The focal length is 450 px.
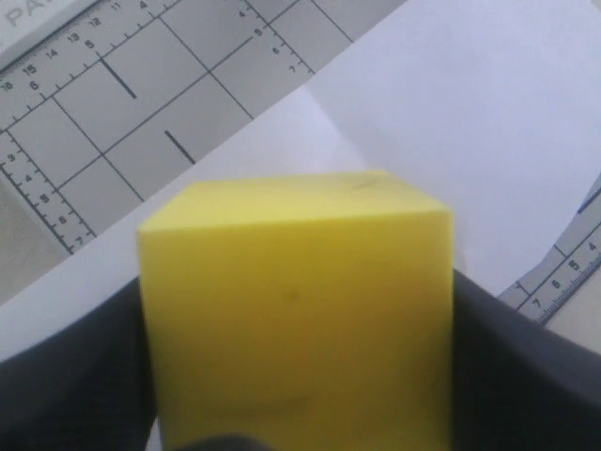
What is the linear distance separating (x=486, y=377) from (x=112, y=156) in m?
0.144

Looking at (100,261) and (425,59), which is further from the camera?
(425,59)

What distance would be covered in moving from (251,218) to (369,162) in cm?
9.0

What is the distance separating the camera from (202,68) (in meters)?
0.180

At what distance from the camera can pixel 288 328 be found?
9.2 centimetres

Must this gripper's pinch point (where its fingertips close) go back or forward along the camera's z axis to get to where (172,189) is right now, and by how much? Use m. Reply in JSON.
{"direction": "forward", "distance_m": 0.047}

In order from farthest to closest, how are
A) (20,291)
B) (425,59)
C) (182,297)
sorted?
(425,59), (20,291), (182,297)

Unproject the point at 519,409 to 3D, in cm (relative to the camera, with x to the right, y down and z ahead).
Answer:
(3.7, 3.3, 7.5)

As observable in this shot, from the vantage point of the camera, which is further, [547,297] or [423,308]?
[547,297]

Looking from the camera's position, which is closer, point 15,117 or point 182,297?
point 182,297

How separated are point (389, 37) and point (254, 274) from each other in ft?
0.436

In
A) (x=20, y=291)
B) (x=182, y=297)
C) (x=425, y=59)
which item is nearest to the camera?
(x=182, y=297)

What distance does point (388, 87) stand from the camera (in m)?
0.181

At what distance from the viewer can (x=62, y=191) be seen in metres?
0.167

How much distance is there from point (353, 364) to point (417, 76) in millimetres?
138

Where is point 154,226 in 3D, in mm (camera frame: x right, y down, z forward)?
(-28, 4, 92)

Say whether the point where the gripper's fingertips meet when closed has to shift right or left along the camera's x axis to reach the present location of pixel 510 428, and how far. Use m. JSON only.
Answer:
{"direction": "right", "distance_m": 0.037}

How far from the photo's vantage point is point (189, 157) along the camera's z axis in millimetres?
172

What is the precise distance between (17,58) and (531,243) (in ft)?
0.677

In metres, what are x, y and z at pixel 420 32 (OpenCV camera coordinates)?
(0.052, -0.071, 0.186)

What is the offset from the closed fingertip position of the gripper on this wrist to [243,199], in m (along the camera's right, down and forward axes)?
(-0.013, -0.030, 0.001)

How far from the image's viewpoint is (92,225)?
165mm

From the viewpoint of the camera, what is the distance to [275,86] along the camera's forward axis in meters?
0.179

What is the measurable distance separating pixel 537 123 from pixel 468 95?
29mm

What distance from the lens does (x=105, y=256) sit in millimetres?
162

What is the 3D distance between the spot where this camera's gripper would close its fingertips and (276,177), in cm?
6.3

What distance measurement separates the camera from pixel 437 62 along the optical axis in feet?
0.603
